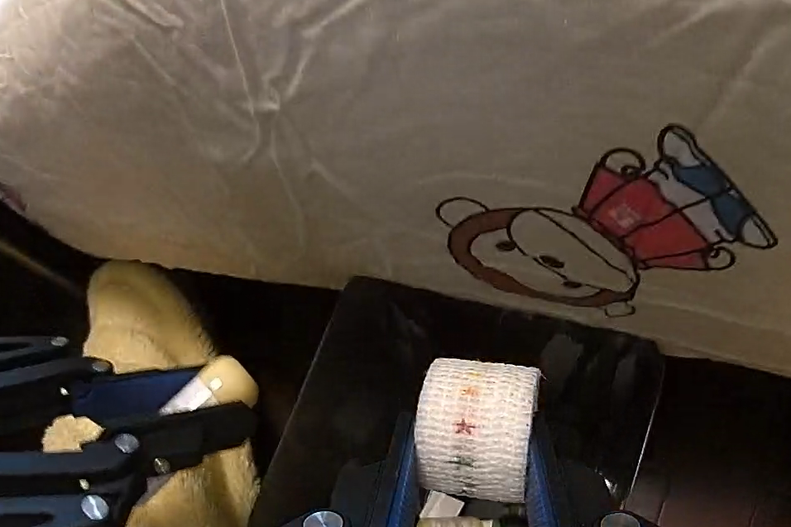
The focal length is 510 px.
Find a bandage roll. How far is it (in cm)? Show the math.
Location: (477, 409)
Opposite edges: (415, 422), (529, 437)
Span in the image = √((529 - 415)² + (437 - 422)²) = 115 px
Physical span ≈ 2.5 cm
Distance from the camera = focal length × physical span / span in the image = 510 × 2.5 / 115 = 11.1 cm
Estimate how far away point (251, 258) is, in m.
0.278
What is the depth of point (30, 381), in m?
0.124
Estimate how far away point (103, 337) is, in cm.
43.2
